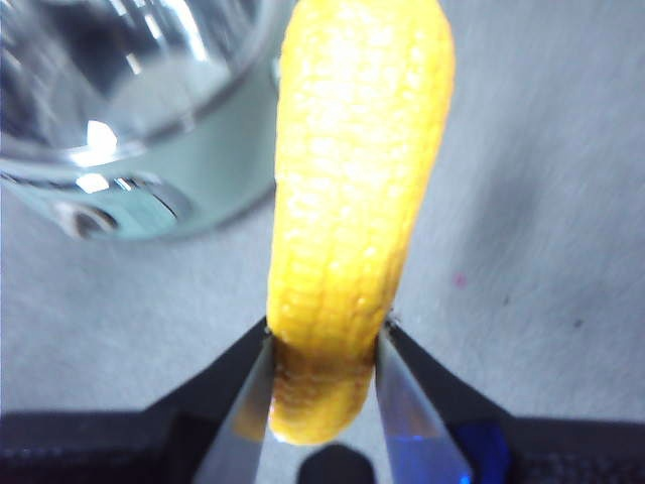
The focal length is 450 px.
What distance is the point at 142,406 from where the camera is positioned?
33.2 centimetres

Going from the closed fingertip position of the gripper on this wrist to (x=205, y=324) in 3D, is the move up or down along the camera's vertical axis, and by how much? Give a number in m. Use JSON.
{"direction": "down", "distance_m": 0.038}

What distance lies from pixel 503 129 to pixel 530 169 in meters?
0.042

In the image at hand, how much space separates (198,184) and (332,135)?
0.200m

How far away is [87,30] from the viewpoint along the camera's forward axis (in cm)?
34.3

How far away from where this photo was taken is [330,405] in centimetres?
12.1

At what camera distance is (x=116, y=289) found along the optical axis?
0.361 meters

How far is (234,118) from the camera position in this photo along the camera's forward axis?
263 mm

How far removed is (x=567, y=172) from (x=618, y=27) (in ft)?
0.527

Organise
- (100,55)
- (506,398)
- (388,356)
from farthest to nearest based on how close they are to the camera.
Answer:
1. (100,55)
2. (506,398)
3. (388,356)

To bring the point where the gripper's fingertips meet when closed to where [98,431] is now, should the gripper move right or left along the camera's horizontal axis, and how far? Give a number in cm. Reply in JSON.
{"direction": "left", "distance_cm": 2.8}

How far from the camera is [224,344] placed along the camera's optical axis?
34.4 cm

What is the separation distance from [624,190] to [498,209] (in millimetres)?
102

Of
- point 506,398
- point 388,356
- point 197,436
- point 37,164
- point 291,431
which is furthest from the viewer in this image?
point 506,398

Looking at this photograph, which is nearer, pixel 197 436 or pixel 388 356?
pixel 197 436

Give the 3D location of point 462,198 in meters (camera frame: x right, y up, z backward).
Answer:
(0.107, 0.035, -0.371)

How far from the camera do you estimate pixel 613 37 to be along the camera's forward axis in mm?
411

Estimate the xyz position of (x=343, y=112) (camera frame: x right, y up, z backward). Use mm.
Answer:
(3, 27, -94)

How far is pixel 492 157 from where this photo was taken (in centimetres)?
38.1

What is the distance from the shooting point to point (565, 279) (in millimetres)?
345

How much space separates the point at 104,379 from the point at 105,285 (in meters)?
0.072

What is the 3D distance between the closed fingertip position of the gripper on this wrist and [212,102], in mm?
166

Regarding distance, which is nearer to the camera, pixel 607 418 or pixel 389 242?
pixel 389 242

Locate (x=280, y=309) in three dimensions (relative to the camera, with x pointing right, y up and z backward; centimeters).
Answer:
(-1.3, -1.7, -11.4)

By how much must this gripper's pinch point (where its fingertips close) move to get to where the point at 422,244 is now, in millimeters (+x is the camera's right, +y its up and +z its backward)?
(73, 23, -226)
